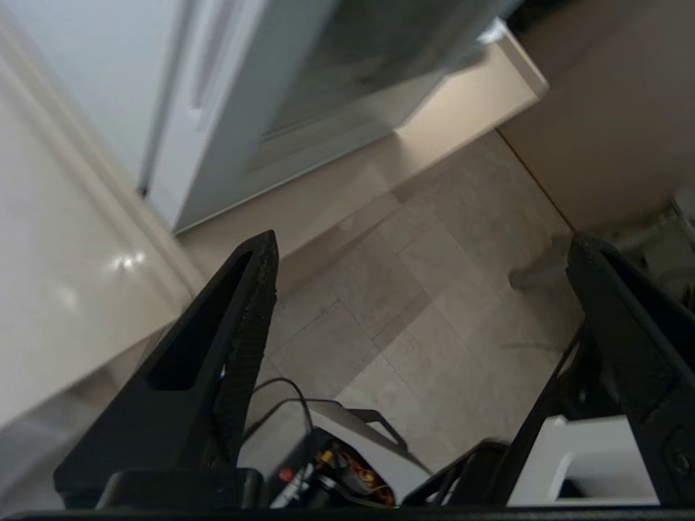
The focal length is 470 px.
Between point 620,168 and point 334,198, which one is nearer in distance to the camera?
point 334,198

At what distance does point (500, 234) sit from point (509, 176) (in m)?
0.374

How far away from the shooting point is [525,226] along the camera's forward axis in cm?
217.0

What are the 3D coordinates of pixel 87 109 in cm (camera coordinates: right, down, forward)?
(-22.7, -13.3, 43.1)

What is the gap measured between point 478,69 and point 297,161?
572 mm

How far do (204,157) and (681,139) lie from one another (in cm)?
199.7

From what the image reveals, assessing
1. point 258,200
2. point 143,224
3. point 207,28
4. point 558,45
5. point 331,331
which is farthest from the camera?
point 558,45

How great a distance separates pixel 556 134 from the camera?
2036 millimetres

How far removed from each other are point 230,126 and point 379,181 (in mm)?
342

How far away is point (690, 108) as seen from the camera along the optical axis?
5.411 feet

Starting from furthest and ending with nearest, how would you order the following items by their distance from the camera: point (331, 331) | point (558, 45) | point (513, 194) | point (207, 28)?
point (513, 194), point (558, 45), point (331, 331), point (207, 28)

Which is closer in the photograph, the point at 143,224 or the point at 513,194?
the point at 143,224

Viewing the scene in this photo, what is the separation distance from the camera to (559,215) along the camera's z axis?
2324mm

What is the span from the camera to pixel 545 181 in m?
2.185

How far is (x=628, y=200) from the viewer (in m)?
1.952

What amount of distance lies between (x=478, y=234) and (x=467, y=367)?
23.70 inches

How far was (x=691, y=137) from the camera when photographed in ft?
5.548

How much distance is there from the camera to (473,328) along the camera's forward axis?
177.2 cm

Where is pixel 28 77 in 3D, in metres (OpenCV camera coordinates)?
(-0.295, -0.170, 0.460)

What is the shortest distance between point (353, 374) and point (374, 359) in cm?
9.3

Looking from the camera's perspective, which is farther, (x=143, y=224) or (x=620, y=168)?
(x=620, y=168)

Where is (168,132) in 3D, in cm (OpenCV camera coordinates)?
(-13.0, -9.4, 35.4)

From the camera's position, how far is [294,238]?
21.38 inches
